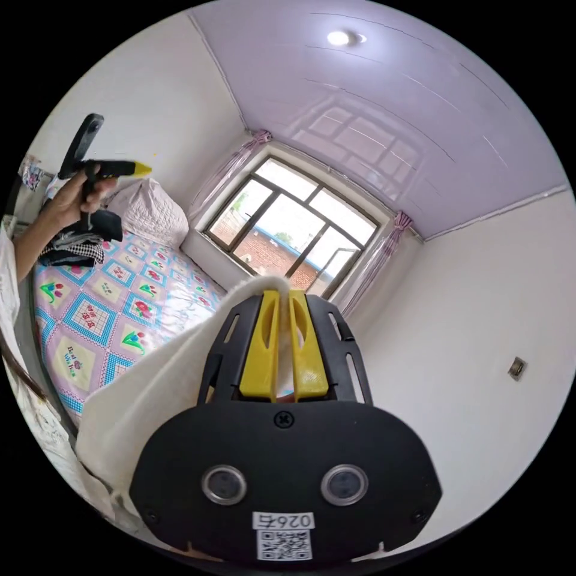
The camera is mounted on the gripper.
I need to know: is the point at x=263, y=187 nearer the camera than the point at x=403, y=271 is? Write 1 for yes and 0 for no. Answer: 0
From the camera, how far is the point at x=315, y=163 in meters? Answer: 1.88
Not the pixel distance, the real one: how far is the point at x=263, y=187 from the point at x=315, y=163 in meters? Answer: 0.83
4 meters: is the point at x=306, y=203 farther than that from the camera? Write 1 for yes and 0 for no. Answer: 0
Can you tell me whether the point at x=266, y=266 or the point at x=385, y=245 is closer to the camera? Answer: point at x=385, y=245
